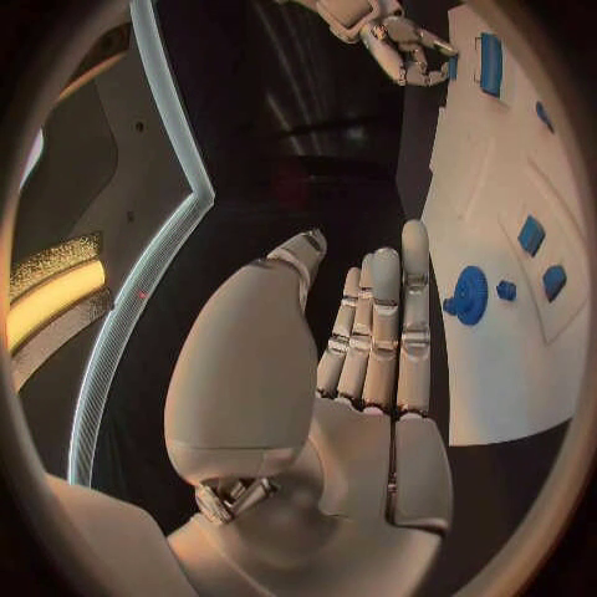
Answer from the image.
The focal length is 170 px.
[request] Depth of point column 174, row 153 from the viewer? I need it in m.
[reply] 0.984 m
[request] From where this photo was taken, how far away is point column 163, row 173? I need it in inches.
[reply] 38.2 in
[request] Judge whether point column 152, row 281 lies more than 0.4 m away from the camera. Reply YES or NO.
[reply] YES
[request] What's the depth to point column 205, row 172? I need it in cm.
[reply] 129.0 cm
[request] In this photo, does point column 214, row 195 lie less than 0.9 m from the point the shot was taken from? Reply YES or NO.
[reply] NO
